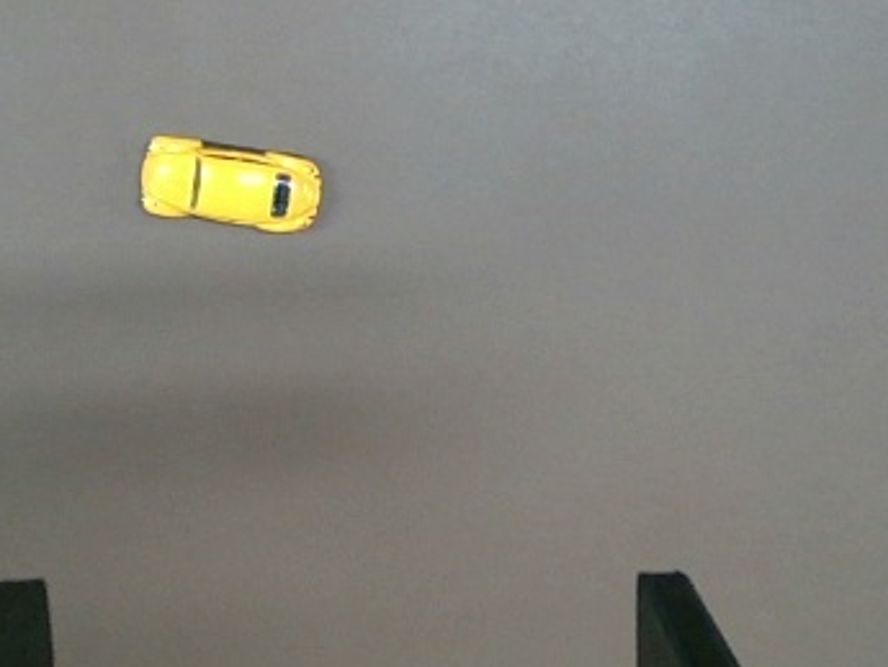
Relative to the gripper's fingertips, the yellow car is positioned 10.7 centimetres left, 4.1 centimetres up and 40.7 centimetres forward.
